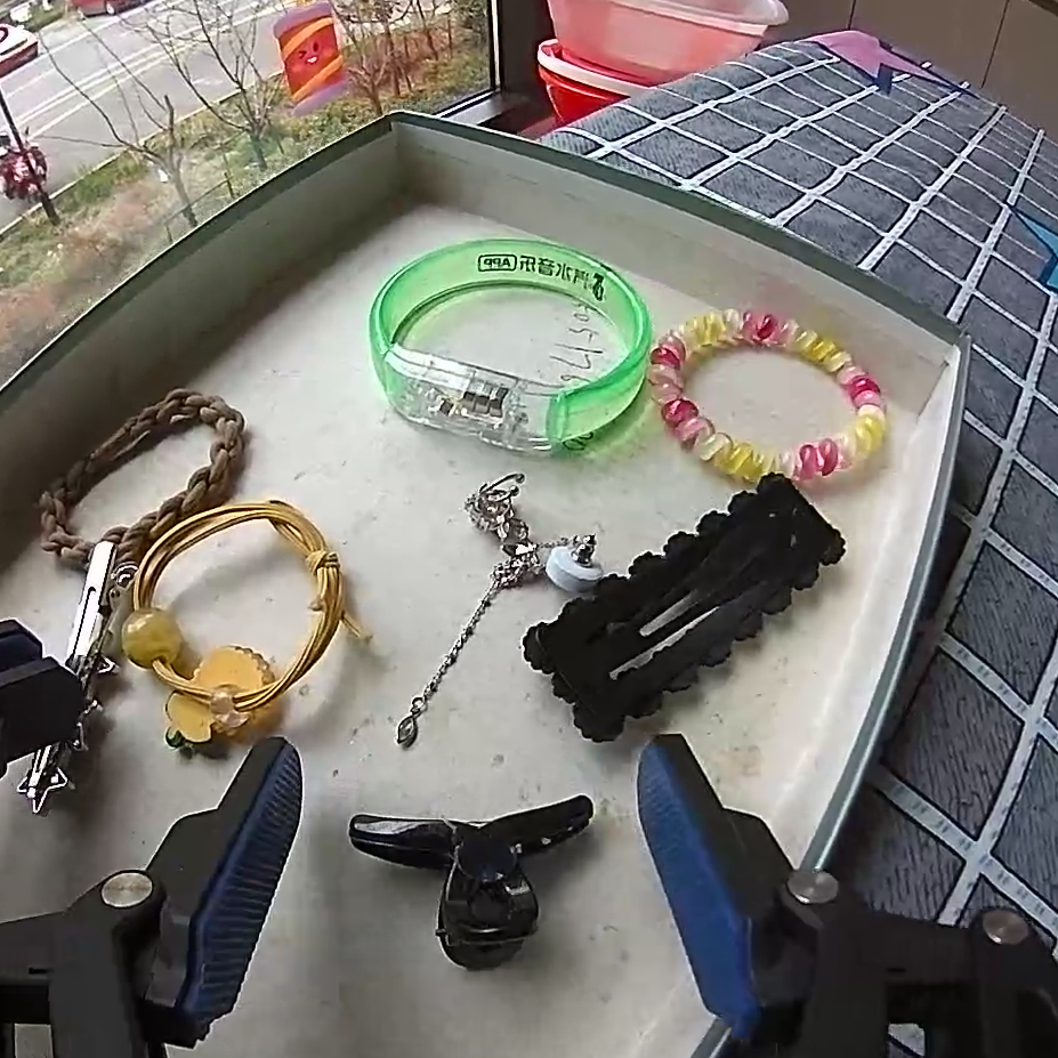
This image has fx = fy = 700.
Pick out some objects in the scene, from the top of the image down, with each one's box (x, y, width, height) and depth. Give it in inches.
green plastic wristband: [369, 239, 283, 212], 6.4 in
colorful beaded bracelet: [647, 309, 240, 176], 7.3 in
brown braided bracelet: [39, 389, 206, 181], 6.5 in
black hair clip: [525, 475, 320, 267], 5.4 in
black claw hair clip: [349, 795, 244, 174], 4.2 in

